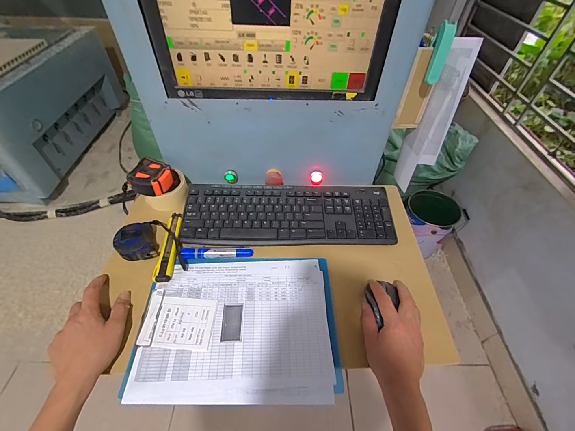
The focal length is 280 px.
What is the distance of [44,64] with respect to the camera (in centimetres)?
192.5

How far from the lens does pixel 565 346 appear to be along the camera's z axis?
1.07 meters

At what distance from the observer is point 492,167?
1.45 metres

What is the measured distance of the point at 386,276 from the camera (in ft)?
1.73

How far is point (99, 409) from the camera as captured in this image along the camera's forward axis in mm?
1219

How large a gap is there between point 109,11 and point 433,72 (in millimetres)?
524

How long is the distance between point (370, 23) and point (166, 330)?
58.0 cm

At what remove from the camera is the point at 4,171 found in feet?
5.94

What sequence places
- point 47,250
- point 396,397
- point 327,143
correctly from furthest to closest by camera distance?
point 47,250, point 327,143, point 396,397

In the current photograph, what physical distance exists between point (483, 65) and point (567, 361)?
163.2cm

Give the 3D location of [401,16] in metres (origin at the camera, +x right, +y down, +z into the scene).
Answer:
(0.170, -0.297, 0.411)

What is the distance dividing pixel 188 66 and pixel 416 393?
614 mm

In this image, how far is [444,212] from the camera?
1639 millimetres

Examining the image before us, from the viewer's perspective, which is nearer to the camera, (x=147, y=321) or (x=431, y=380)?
(x=147, y=321)

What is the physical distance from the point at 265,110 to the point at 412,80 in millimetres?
280

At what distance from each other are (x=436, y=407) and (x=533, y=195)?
1.06 meters

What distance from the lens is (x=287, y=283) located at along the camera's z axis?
19.89 inches

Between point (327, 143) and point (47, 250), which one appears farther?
point (47, 250)

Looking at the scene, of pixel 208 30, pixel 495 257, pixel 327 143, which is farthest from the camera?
pixel 495 257

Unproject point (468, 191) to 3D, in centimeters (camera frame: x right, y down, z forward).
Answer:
(108.3, -14.5, 164.9)

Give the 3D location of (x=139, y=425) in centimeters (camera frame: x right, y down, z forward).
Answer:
(-66.0, 93.3, 122.6)

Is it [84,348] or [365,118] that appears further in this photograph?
[365,118]

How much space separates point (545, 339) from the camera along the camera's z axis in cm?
115.0
